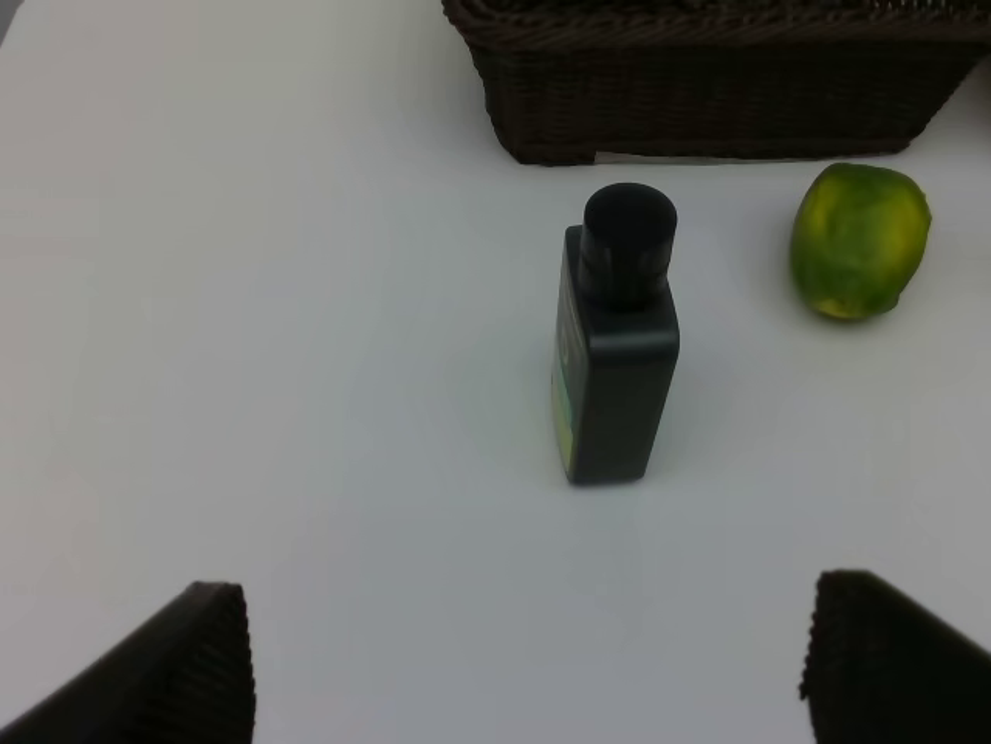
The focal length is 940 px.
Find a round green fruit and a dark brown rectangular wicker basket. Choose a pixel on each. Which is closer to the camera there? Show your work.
Round green fruit: at (860, 239), depth ≈ 43.4 cm
Dark brown rectangular wicker basket: at (713, 93), depth ≈ 48.4 cm
Comparison: 43.4 < 48.4
Closer: round green fruit
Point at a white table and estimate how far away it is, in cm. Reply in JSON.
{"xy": [234, 310], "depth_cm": 46.8}
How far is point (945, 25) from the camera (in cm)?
44.2
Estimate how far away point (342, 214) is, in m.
0.509
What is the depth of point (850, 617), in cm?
10.9
